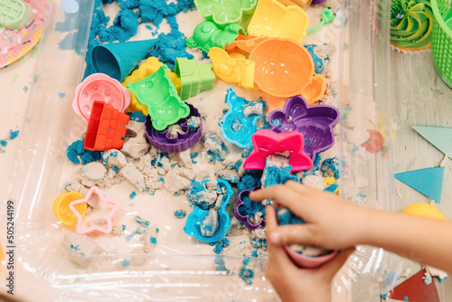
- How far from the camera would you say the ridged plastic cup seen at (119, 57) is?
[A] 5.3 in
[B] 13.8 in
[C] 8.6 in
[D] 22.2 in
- D
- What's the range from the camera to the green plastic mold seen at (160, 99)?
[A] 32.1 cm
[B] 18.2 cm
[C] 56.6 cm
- C
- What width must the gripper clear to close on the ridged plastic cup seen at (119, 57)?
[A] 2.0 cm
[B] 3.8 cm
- B
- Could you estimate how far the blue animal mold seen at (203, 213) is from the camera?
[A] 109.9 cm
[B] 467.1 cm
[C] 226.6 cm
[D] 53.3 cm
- D
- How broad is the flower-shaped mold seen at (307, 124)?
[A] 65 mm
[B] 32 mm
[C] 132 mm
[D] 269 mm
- A
